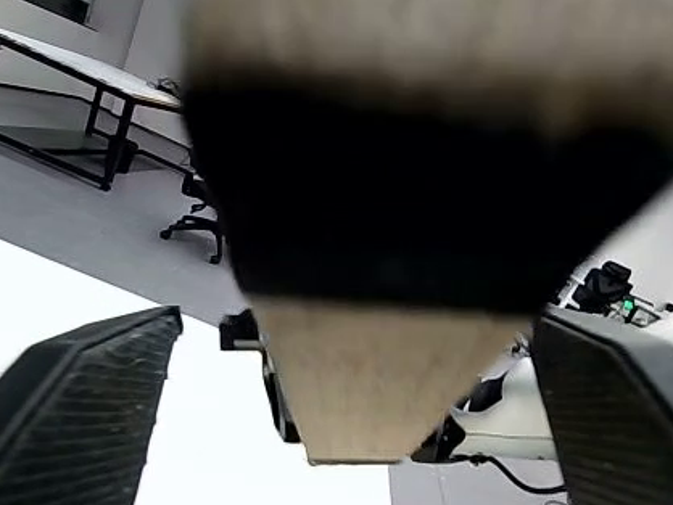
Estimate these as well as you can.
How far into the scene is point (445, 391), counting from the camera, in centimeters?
9.7

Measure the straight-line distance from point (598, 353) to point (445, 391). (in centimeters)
3.4

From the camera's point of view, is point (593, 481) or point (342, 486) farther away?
point (342, 486)

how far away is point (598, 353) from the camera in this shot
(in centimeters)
7.0

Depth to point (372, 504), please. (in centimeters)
46.3

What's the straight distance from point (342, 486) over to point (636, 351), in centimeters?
46.0

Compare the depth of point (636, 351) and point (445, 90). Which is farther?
point (636, 351)

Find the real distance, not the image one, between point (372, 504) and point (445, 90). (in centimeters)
49.8

